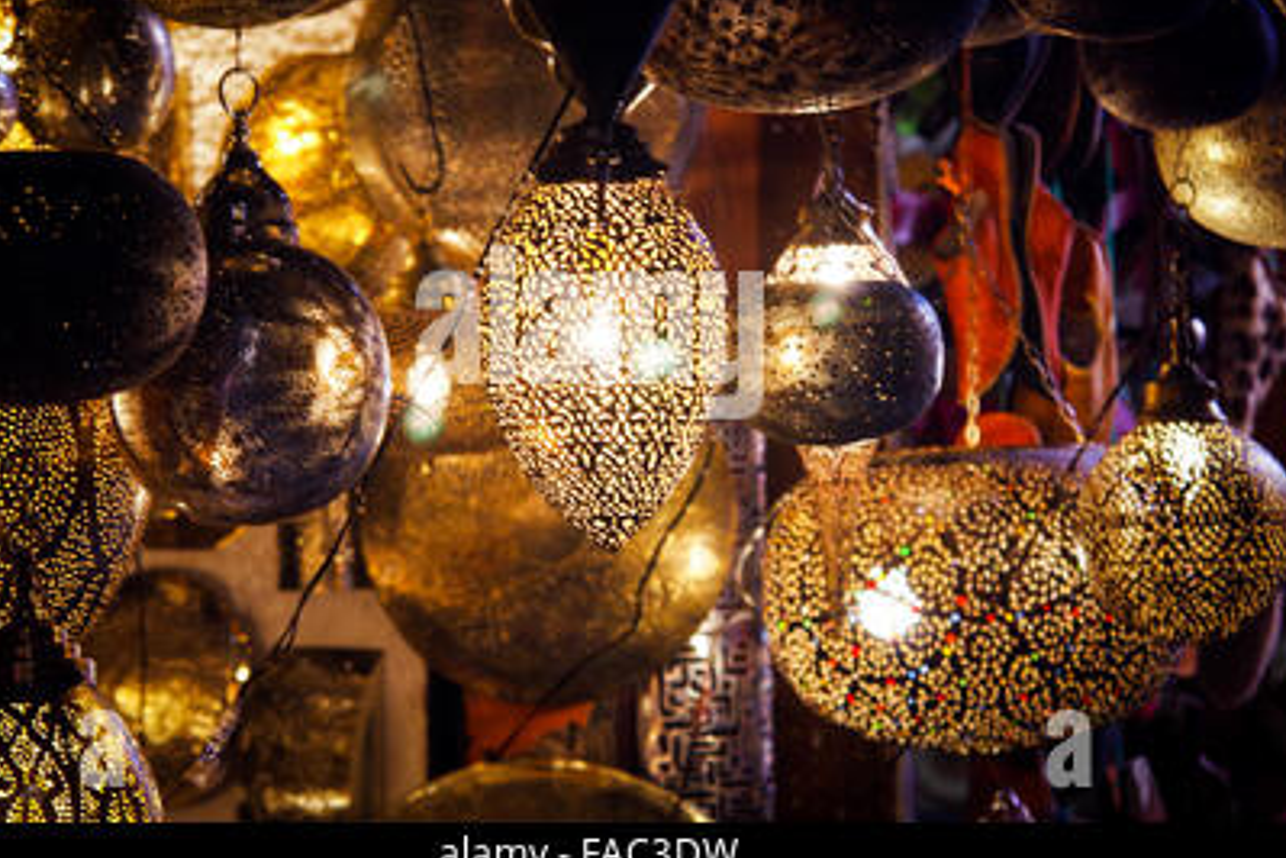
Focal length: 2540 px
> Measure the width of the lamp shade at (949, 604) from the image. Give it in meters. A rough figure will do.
Just about 0.4 metres.
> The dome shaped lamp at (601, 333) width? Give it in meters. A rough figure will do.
Roughly 0.2 metres.
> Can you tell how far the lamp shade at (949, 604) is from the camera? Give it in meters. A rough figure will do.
About 2.4 metres.
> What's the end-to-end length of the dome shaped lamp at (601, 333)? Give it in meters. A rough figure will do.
It's 0.3 metres long.
